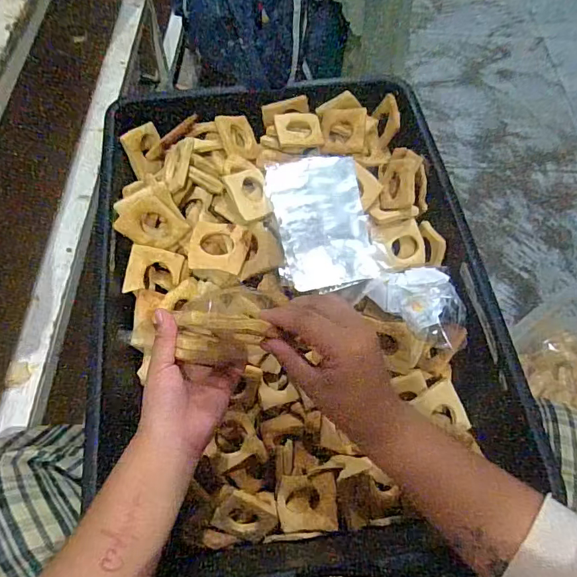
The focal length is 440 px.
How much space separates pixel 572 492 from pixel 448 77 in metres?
1.30

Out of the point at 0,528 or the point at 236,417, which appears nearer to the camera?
the point at 0,528

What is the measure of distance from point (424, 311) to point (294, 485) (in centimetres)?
22.9

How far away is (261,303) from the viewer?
495mm

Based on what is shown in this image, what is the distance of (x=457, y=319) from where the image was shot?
46.7cm

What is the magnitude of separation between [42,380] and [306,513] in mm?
383

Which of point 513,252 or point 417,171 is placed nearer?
point 417,171

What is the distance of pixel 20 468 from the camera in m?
0.43

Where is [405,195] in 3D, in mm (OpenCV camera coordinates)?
(135, -108, 512)

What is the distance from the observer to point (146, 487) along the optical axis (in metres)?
0.32

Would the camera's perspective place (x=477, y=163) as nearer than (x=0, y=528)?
No

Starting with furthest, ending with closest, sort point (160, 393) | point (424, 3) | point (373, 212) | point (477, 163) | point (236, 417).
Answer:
1. point (424, 3)
2. point (477, 163)
3. point (373, 212)
4. point (236, 417)
5. point (160, 393)

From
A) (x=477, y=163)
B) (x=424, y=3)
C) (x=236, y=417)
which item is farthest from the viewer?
(x=424, y=3)

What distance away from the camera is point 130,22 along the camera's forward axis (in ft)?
2.98

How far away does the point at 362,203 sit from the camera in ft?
1.74

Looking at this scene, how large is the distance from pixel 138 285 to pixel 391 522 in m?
0.35

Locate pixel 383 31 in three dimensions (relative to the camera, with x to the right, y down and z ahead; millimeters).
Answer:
(205, -556, 961)

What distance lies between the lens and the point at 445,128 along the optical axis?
4.119 ft

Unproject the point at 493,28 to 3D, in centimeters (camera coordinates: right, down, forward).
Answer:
(67.2, -85.1, 145.5)

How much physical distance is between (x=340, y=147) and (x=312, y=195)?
0.08m

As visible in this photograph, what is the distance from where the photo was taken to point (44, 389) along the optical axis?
0.58 metres

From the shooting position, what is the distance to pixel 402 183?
51.6 cm

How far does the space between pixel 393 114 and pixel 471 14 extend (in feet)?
4.08
